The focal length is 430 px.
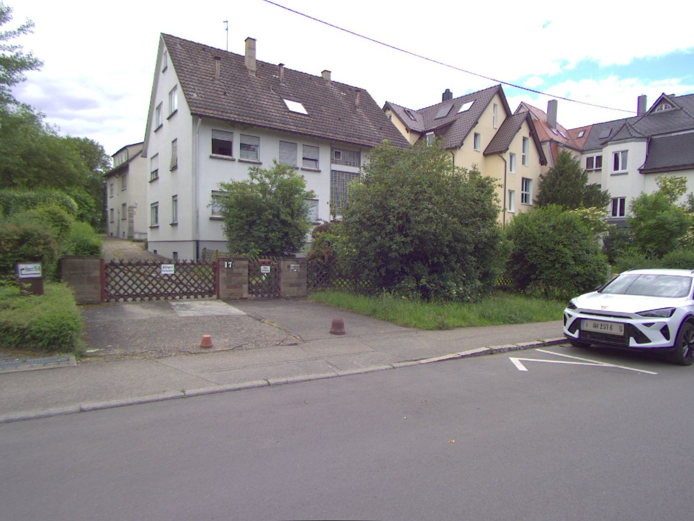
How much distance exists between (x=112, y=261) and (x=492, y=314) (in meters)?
9.23

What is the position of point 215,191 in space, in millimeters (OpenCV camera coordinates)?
(-6304, -3163, 20285)

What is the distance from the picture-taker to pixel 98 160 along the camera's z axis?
60.9m

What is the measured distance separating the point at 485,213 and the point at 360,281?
4687 mm

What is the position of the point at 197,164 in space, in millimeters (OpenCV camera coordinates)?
(-7000, -4283, 19708)

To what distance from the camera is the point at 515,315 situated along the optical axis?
8137mm

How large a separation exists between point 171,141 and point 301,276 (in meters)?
15.0

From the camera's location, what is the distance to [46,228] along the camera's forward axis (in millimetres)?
10209

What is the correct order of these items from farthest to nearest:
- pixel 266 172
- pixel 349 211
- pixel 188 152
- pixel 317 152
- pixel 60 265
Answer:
pixel 317 152
pixel 188 152
pixel 266 172
pixel 349 211
pixel 60 265

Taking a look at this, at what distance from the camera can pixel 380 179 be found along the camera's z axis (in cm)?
1131

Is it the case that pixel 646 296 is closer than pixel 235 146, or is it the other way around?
pixel 646 296

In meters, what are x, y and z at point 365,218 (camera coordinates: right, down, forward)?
(0.51, -1.17, 12.42)

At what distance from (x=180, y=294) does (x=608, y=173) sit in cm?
4229

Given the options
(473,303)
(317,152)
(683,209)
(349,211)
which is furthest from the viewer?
(683,209)

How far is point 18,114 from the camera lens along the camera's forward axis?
49.9ft

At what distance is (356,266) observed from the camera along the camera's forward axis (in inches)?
499

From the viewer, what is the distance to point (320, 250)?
1464 cm

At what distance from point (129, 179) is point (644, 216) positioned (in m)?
42.5

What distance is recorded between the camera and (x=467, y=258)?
1312 cm

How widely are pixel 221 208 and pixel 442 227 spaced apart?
12500 mm

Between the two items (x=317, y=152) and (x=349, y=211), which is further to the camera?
(x=317, y=152)

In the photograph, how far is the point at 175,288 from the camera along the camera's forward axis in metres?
7.85
